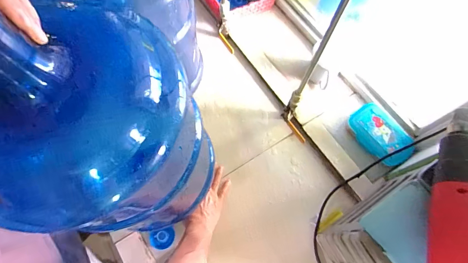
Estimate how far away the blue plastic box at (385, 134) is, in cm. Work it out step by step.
Edges: (355, 110), (405, 160)
Real span ≈ 18.2 cm
Span in the image = √((405 − 355)² + (160 − 110)²) = 71 px
Focal length ≈ 290 px
Depth = focal length × real span ÷ span in the image = 290 × 18.2 ÷ 71 = 74.3 cm
